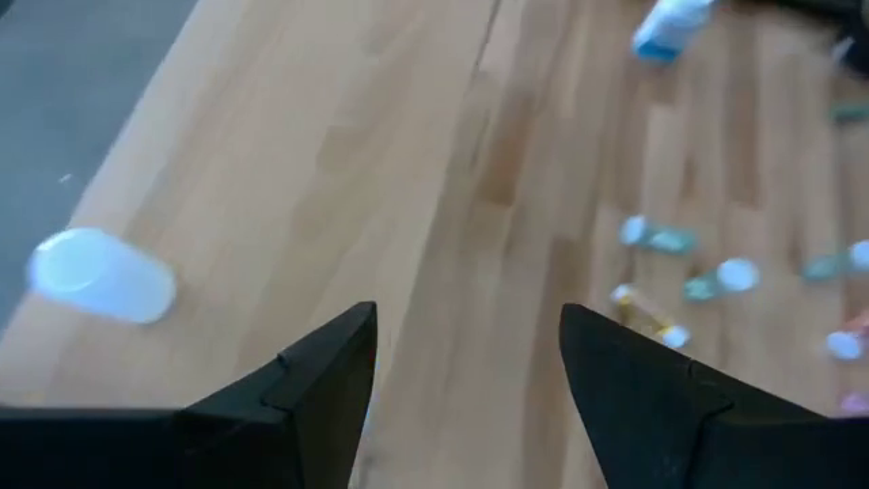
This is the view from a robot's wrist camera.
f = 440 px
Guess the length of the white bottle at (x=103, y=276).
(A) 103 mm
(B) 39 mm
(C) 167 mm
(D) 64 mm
D

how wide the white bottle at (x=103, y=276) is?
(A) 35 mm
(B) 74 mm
A

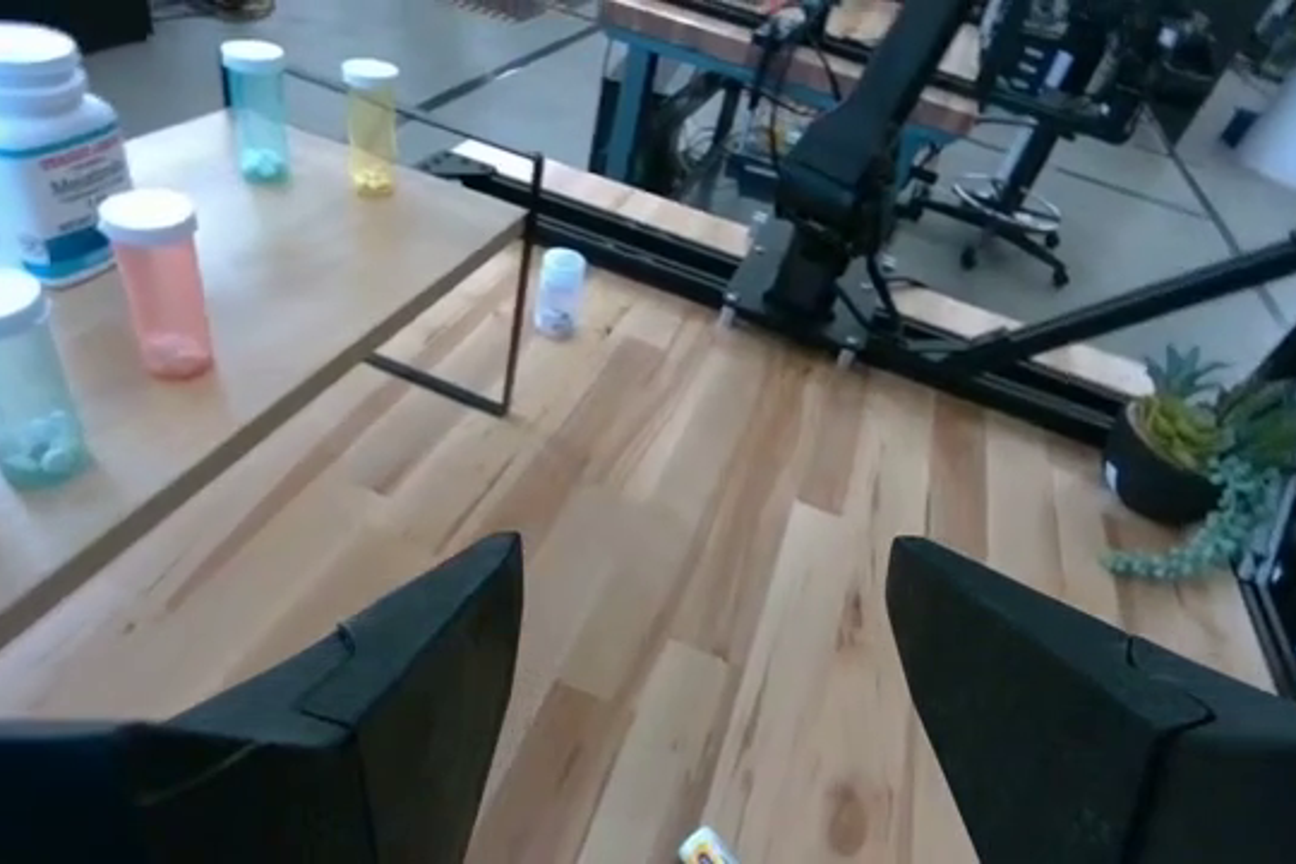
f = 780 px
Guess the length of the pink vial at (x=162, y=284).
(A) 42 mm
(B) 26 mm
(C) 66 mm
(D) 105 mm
C

